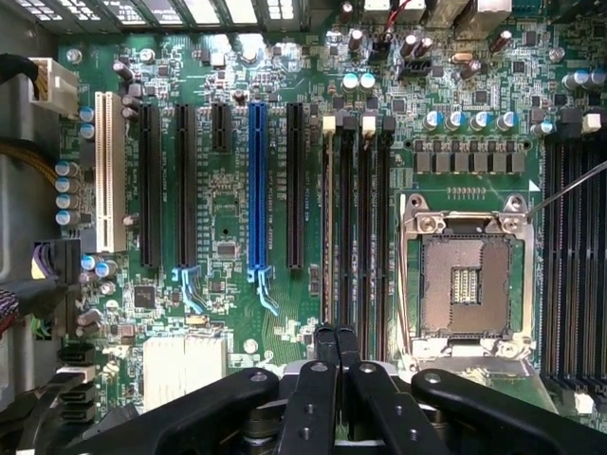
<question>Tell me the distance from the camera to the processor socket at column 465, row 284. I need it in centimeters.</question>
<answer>20.8 centimeters.</answer>
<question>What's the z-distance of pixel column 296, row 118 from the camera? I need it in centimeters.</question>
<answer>20.3 centimeters.</answer>
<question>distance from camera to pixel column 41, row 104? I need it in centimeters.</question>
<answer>19.0 centimeters.</answer>
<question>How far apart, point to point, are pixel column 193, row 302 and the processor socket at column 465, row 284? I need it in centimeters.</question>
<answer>15.0 centimeters.</answer>
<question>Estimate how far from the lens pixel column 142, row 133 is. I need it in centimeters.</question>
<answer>20.1 centimeters.</answer>
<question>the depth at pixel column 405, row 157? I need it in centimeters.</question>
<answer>20.8 centimeters.</answer>
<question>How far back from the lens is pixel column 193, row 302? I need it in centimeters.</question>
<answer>20.2 centimeters.</answer>
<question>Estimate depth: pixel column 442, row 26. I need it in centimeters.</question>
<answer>20.3 centimeters.</answer>
